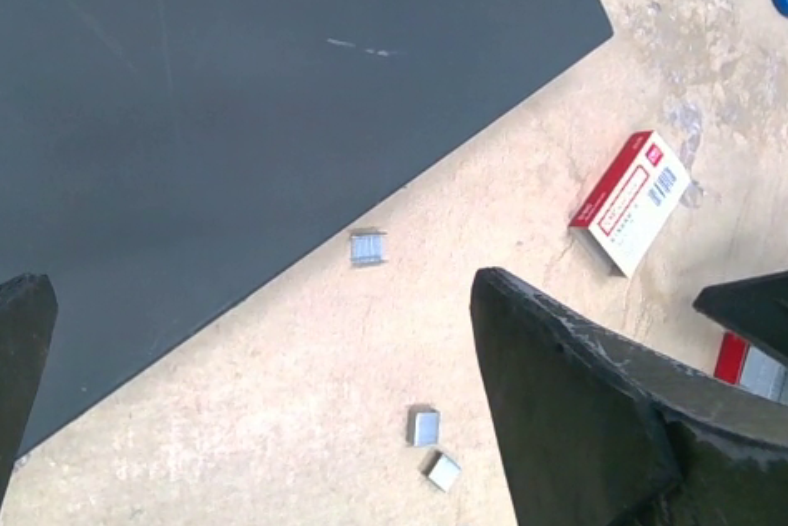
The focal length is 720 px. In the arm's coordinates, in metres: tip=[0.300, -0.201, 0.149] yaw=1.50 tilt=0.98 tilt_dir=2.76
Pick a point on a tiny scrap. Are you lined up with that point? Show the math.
Tiny scrap: pixel (364, 243)
Going straight down, the gripper lands at: (159, 261)
Gap right in the image ≈ 0.100 m
Gap up in the image ≈ 0.003 m
Image right, in the arm's axes = (cos(yaw), sin(yaw)) = (cos(1.50), sin(1.50)) = (0.071, 0.997)
Image up, in the arm's axes = (-sin(yaw), cos(yaw)) = (-0.997, 0.071)
Move = gap right × image right + gap up × image up = 0.100 × (0.071, 0.997) + 0.003 × (-0.997, 0.071) = (0.004, 0.100) m
Target = tip + move = (0.300, -0.201) + (0.004, 0.100) = (0.304, -0.101) m
Distance to move = √(0.004² + 0.100²) = 0.100 m
Lined up (within 0.02 m)? 0.100 ≥ 0.02, so no
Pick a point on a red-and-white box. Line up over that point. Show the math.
Red-and-white box: pixel (634, 198)
Going straight down, the gripper lands at: (159, 261)
Gap right in the image ≈ 0.247 m
Gap up in the image ≈ 0.025 m
Image right, in the arm's axes = (cos(yaw), sin(yaw)) = (cos(1.50), sin(1.50)) = (0.071, 0.997)
Image up, in the arm's axes = (-sin(yaw), cos(yaw)) = (-0.997, 0.071)
Move = gap right × image right + gap up × image up = 0.247 × (0.071, 0.997) + 0.025 × (-0.997, 0.071) = (-0.007, 0.248) m
Target = tip + move = (0.300, -0.201) + (-0.007, 0.248) = (0.293, 0.047) m
Distance to move = √((-0.007)² + 0.248²) = 0.248 m
Lined up before moving (within 0.02 m)? 0.248 ≥ 0.02, so no
